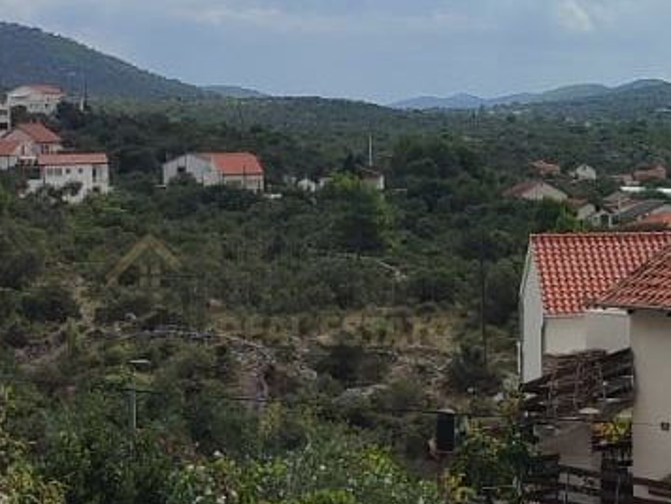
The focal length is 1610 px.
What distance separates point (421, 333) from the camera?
161ft

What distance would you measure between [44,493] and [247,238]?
5818 centimetres

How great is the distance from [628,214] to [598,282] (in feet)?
147

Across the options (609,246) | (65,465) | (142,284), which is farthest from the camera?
(142,284)

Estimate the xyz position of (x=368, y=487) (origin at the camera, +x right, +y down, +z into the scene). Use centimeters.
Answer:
(30, 215, 1466)

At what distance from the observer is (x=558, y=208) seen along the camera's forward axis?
210 feet

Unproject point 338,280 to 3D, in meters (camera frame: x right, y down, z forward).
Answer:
(0.09, 0.97, 54.98)

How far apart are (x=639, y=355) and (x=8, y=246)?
3547 cm

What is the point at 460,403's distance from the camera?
40.2m

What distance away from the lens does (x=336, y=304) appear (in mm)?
53110

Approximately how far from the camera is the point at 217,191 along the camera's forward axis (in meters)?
78.2

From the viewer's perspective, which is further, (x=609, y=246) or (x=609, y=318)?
(x=609, y=246)

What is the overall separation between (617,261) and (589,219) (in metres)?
43.1

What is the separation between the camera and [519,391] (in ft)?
75.9

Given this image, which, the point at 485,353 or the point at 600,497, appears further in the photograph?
the point at 485,353

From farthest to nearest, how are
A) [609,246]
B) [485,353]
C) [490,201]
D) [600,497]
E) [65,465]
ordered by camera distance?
[490,201], [485,353], [609,246], [600,497], [65,465]

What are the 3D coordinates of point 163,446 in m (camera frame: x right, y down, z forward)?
(-1.81, 2.04, 16.82)

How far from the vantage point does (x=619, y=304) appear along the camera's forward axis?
68.7ft

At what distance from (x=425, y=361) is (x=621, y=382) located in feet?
79.0

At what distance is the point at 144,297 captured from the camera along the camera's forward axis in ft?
158

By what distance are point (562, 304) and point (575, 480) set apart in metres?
4.50

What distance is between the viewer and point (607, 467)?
22.2m

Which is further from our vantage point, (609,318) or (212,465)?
(609,318)
